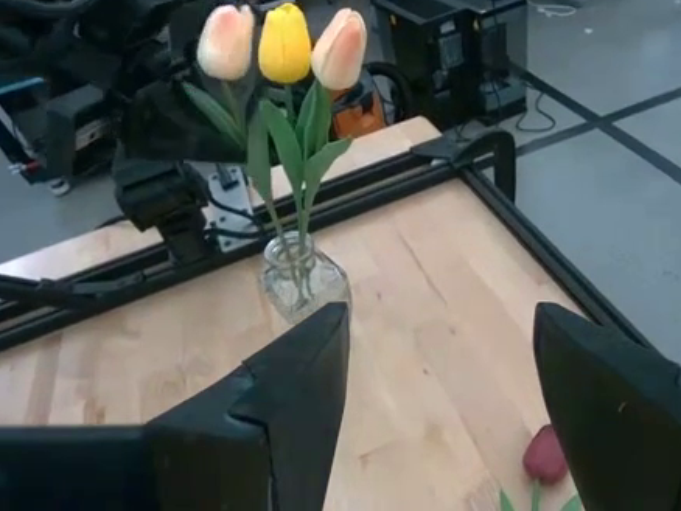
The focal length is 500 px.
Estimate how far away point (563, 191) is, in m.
1.981
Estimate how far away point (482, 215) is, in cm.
63.2
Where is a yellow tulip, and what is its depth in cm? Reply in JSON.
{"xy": [286, 44], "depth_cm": 31.5}
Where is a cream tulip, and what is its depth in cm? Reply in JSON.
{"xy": [341, 45], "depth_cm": 29.7}
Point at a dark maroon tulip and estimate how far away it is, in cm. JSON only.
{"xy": [544, 463], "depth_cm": 37.6}
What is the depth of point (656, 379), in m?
0.070
